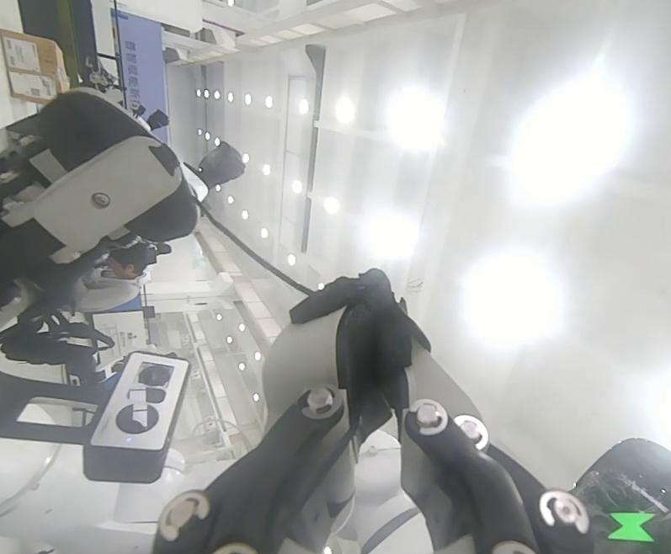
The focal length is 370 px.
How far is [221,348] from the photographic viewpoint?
6706 mm

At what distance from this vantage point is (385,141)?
18.540ft

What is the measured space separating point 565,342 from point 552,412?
0.86 meters

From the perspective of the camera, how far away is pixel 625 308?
10.915 ft

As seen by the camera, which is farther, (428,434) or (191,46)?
(191,46)

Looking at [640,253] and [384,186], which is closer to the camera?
[640,253]

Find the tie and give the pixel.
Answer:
(278, 272)

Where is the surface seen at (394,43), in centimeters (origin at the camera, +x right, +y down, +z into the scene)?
(87.5, -314.3, 550.4)

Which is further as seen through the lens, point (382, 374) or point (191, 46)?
point (191, 46)

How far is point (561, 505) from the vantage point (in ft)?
0.21

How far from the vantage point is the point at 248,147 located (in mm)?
7291

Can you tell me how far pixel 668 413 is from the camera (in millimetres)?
3041

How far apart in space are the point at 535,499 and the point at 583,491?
508 mm

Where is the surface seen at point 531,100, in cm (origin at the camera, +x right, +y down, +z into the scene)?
(214.4, -186.6, 404.1)

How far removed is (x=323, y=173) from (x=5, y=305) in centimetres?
666.6

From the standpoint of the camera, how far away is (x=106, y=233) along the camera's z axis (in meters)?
0.15

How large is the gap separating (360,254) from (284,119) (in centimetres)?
274.6

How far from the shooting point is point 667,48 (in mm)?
3105
